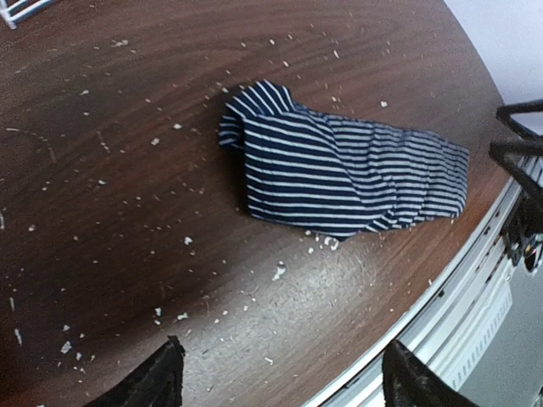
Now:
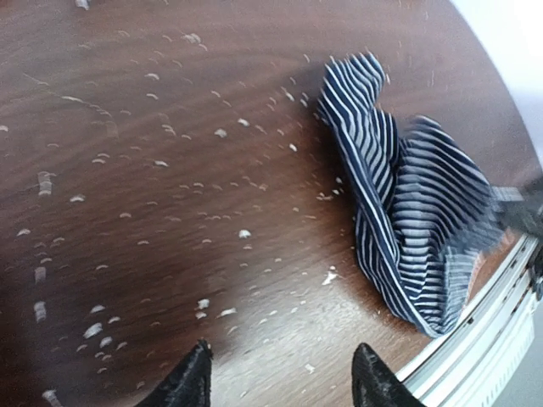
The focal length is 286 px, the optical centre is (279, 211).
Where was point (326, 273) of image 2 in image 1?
[274, 269]
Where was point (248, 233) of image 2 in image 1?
[191, 240]
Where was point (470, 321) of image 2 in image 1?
[441, 294]
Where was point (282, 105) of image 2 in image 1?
[217, 102]
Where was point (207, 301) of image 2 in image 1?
[160, 310]
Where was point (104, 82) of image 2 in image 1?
[41, 107]
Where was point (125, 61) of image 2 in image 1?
[58, 81]
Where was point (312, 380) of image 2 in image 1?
[273, 371]
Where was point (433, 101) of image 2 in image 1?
[388, 72]
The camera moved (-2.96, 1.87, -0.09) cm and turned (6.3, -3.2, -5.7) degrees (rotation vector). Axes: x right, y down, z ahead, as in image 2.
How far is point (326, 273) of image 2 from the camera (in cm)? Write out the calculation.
In image 1: (274, 269)
Lens distortion: small
With the camera's turn undone = (274, 269) rotated by (-6.3, 3.2, 5.7) degrees = (283, 303)
Parallax in x = 283 - 326 = -43 px
Pixels from centre = 283 - 279 = 4 px
Depth = (focal length · move right - pixels from centre · move ahead) / parallax = (286 · (-2.96) - 4 · (-0.09)) / (-43) = (-846.56 - (-0.36)) / (-43) = -846.2 / (-43) = 19.7 cm
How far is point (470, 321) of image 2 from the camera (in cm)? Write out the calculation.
In image 1: (441, 294)
Lens distortion: too large to triangulate
Depth by eye ≈ 23.9 cm
